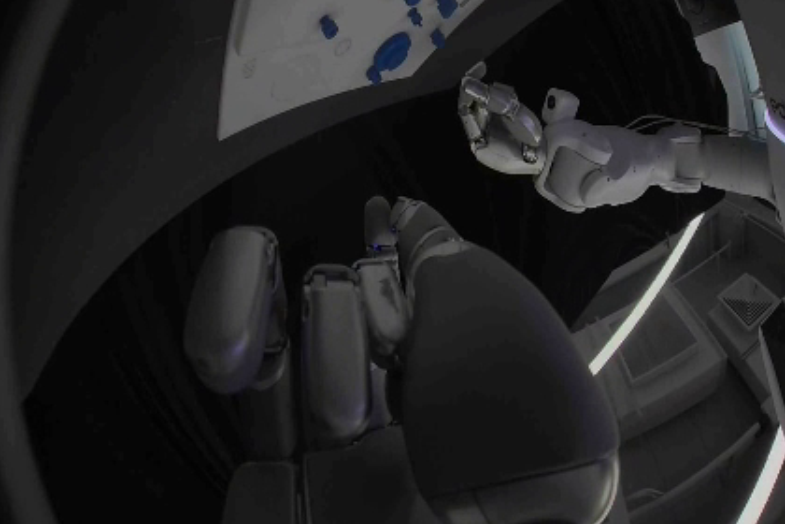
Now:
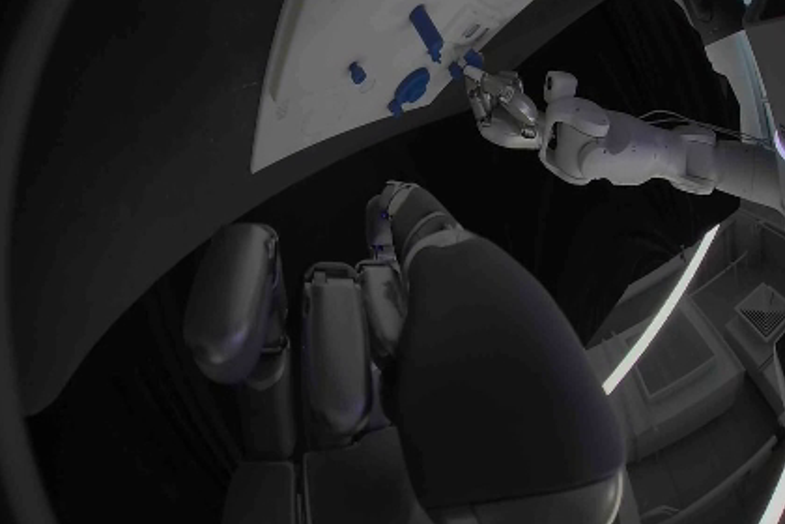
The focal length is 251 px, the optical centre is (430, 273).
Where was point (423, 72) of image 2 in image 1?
[403, 37]
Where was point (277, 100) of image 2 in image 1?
[242, 55]
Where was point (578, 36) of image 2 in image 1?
[567, 19]
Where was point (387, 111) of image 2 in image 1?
[365, 79]
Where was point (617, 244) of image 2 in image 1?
[602, 228]
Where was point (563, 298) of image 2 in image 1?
[547, 281]
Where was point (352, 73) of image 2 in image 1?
[323, 28]
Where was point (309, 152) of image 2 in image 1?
[282, 120]
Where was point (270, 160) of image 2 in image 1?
[239, 125]
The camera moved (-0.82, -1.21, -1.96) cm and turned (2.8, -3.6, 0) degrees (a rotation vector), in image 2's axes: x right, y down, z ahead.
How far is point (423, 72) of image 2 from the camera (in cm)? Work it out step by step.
Same point in image 1: (403, 37)
Lens distortion: too large to triangulate
Depth ≈ 32.2 cm
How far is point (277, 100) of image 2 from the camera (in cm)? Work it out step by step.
Same point in image 1: (242, 55)
Lens distortion: too large to triangulate
Depth ≈ 16.2 cm
